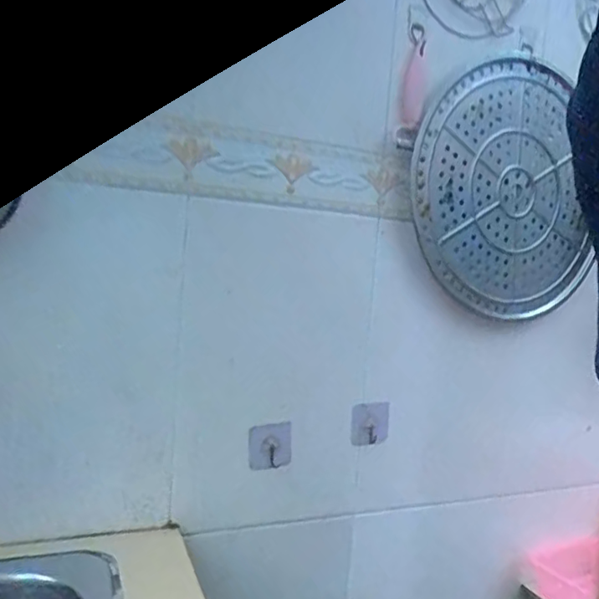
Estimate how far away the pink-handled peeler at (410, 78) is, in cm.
74.1
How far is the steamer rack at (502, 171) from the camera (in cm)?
80.5
